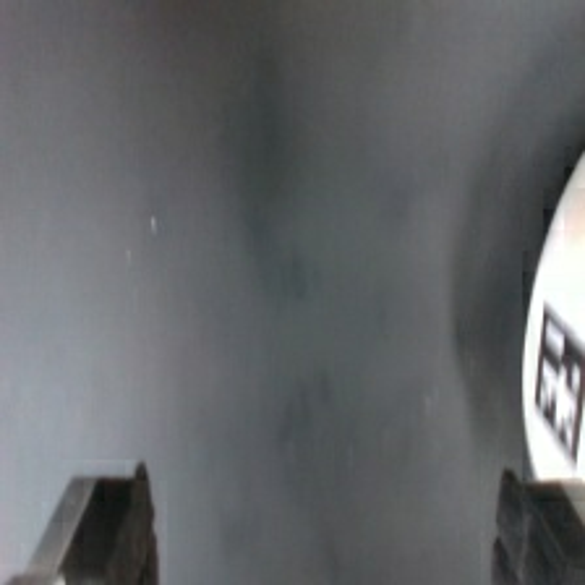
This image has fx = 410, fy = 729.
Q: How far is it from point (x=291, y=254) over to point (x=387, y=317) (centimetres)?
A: 3.4 centimetres
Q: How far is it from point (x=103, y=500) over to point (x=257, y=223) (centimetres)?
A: 6.6 centimetres
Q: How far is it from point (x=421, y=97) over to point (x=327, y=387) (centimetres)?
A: 6.0 centimetres
